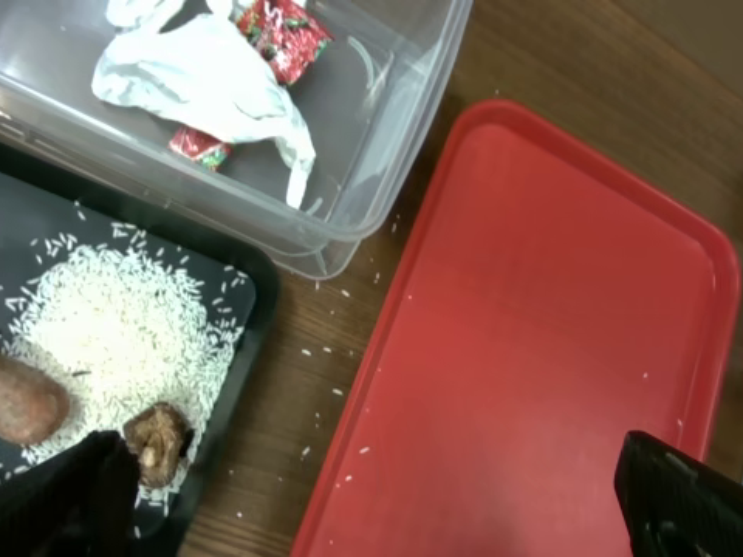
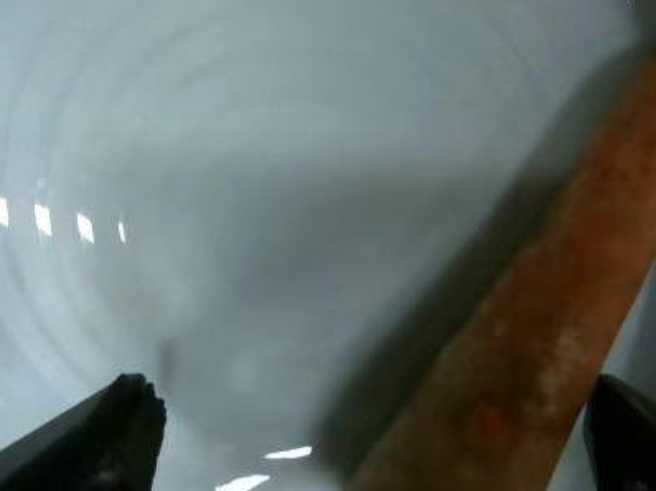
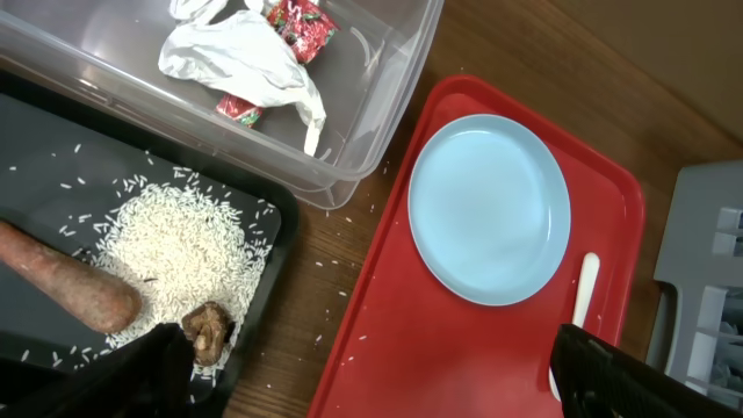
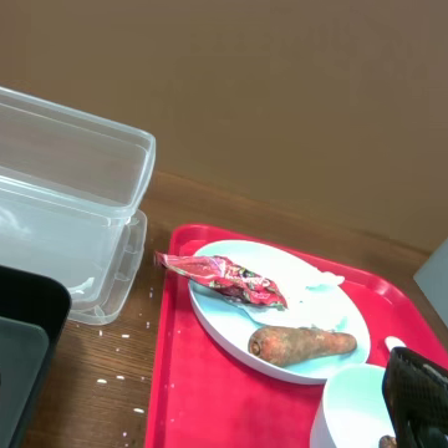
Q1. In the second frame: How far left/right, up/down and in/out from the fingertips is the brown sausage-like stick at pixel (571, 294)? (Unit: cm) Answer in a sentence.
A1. Travel 3.4 cm right, 2.1 cm up and 0.3 cm forward.

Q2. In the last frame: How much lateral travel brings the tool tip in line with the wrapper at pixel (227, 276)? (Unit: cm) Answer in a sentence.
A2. My estimate is 3.3 cm right.

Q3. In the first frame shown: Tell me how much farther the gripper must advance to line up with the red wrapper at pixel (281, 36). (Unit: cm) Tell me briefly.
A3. 27.4 cm ahead.

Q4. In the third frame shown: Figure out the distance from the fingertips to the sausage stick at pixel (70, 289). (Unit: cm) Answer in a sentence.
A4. It measures 24.8 cm.

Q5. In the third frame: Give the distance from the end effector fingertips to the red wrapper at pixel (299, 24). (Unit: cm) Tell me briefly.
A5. 29.1 cm.

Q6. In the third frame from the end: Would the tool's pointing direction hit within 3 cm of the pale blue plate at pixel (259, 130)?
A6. No

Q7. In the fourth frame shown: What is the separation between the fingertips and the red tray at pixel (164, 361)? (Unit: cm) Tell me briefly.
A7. About 22.5 cm straight-line.

